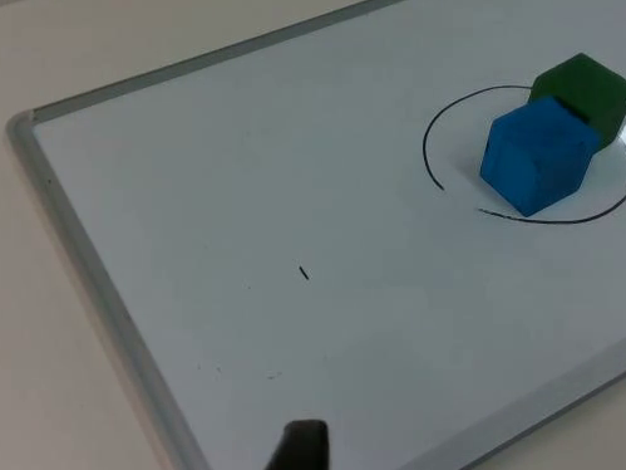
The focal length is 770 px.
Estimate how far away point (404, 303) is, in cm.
46.7
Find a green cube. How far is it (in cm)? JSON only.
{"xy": [587, 86], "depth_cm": 51.8}
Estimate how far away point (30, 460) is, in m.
0.401
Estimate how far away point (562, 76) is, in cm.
52.4
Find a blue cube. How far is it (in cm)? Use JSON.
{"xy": [540, 155], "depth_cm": 47.8}
